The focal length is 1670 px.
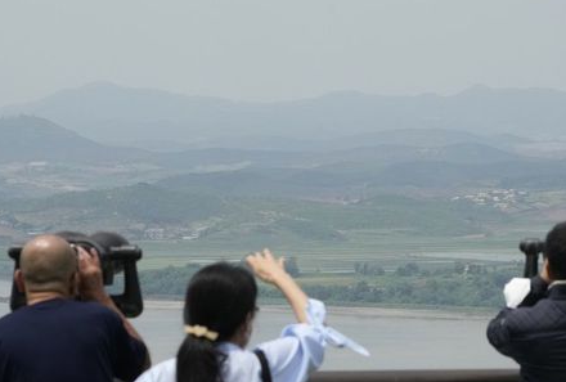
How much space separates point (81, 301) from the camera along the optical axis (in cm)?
538

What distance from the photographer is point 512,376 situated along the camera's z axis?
6.61 metres

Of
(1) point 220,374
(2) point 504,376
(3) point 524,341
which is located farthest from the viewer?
(2) point 504,376

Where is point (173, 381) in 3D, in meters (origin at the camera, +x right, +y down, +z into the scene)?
(-0.30, 0.52, 4.61)

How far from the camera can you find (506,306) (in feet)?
18.9

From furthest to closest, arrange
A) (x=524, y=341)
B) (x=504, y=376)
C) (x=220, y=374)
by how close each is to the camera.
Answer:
(x=504, y=376) > (x=524, y=341) > (x=220, y=374)

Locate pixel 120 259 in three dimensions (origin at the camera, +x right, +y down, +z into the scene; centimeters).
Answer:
(-57, 24, 581)

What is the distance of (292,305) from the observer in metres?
4.82

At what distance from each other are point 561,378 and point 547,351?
0.11 metres

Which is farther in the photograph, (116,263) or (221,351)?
(116,263)

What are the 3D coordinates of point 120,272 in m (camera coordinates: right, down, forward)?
(-0.58, 0.29, 5.92)

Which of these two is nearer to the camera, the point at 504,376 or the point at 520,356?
the point at 520,356

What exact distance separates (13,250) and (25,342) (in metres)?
0.74

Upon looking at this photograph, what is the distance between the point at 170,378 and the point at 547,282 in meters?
1.68

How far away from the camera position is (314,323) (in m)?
4.75

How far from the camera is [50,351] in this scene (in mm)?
5082

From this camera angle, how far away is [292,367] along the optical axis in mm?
4696

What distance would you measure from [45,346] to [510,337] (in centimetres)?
156

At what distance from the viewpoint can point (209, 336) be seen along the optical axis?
4.60 meters

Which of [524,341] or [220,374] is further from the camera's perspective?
[524,341]

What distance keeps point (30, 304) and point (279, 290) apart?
87 cm

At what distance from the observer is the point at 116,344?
17.1 feet

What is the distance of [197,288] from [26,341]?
29.6 inches
